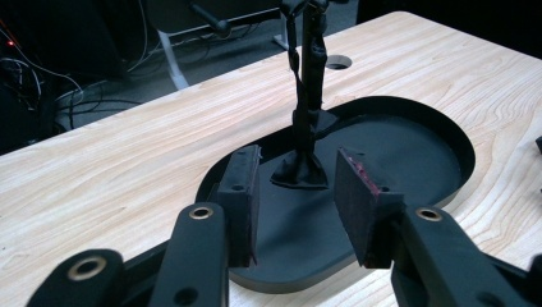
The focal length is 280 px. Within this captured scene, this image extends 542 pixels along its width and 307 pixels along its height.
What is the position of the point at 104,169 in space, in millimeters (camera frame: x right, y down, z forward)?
(-201, 20, 334)

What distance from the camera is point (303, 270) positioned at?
0.778ft

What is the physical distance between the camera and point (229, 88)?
432 mm

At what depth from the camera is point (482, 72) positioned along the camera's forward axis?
1.376ft

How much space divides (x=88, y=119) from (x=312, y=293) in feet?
5.090

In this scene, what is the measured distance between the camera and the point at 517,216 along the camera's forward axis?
0.851 ft

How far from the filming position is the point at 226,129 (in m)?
0.368

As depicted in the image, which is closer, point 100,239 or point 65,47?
point 100,239

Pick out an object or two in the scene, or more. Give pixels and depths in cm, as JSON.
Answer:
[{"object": "black strap", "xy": [301, 168], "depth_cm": 23.7}]

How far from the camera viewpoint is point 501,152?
1.025 ft

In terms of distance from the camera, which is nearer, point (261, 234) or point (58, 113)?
point (261, 234)

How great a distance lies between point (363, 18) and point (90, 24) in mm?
1298

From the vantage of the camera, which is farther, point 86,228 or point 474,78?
point 474,78

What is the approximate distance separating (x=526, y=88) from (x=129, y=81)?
1744mm

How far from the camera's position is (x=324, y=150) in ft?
1.077

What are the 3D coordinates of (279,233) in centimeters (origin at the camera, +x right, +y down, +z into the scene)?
(0.9, 7.6, 26.1)

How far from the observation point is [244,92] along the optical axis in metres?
0.422

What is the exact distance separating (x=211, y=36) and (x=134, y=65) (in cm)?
56.3
